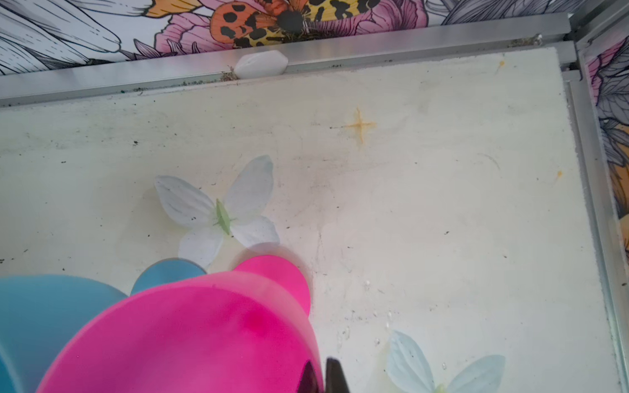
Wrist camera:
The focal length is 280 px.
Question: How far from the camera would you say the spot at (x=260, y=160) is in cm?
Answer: 26.0cm

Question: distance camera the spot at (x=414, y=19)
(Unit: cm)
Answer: 29.0cm

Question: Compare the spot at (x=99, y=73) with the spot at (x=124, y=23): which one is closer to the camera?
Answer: The spot at (x=124, y=23)

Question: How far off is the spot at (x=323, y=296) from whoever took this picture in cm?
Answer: 24.3cm

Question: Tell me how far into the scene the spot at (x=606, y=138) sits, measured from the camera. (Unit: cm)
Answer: 30.8cm

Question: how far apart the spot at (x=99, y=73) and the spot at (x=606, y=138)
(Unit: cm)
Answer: 53.7cm

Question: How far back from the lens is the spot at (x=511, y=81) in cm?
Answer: 27.1cm

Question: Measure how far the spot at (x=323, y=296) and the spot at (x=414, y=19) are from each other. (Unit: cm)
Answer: 26.9cm

